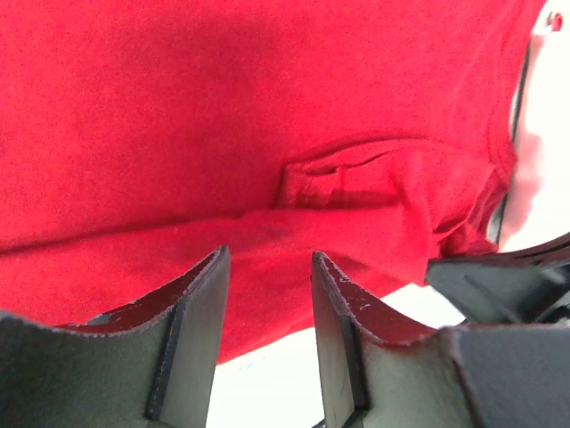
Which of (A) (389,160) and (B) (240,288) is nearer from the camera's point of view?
(B) (240,288)

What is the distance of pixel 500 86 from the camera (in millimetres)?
270

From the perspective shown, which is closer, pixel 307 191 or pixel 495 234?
pixel 307 191

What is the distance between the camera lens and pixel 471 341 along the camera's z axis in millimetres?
32

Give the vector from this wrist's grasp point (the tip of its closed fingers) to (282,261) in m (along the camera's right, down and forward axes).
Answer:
(0.005, 0.010, 0.061)

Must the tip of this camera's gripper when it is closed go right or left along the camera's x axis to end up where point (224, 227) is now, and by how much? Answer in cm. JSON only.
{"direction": "left", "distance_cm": 2.5}

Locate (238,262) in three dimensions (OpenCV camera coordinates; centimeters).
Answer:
(-2.5, 2.6, 19.3)

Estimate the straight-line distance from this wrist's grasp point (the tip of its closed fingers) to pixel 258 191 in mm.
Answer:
54

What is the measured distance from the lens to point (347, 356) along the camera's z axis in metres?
0.065

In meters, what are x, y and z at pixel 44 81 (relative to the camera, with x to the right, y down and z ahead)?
(-0.090, -0.051, 0.130)

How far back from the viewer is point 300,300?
22.3cm

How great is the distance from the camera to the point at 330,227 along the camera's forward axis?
0.205 metres

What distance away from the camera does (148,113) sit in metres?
0.151

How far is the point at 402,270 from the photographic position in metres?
0.249

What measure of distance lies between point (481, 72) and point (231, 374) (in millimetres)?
282

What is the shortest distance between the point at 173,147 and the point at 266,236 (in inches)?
2.63

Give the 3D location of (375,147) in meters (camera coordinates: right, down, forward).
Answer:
(0.058, -0.044, 0.222)

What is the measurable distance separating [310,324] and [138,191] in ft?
0.496

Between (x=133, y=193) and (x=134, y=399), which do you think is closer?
(x=134, y=399)

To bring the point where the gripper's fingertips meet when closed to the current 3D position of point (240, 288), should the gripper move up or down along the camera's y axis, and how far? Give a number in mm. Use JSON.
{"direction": "down", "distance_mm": 24}

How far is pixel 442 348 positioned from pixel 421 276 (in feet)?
0.813

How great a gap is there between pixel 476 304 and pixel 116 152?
0.837ft

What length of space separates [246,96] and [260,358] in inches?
6.92

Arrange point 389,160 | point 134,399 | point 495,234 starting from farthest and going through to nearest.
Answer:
point 495,234 → point 389,160 → point 134,399

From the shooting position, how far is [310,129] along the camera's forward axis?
0.648 feet

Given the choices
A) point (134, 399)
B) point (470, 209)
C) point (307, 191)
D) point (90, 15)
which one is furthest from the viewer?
point (470, 209)

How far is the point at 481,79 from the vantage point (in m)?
0.258
